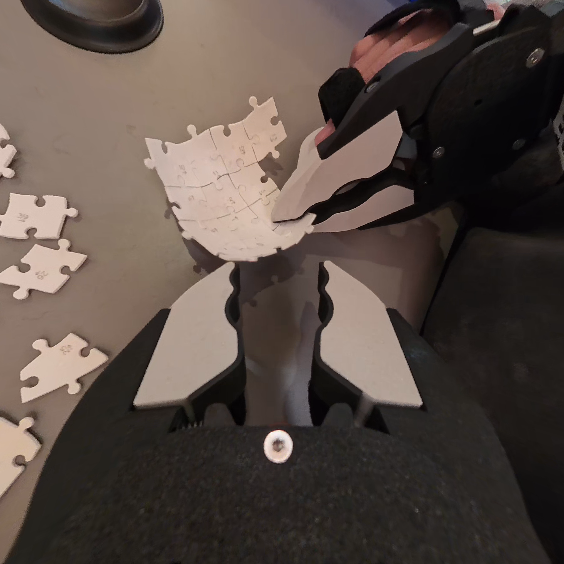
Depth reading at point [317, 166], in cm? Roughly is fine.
13 centimeters.
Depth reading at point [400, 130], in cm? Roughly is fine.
12 centimeters.
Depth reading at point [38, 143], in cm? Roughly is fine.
15 centimeters.
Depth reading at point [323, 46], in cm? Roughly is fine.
24 centimeters.
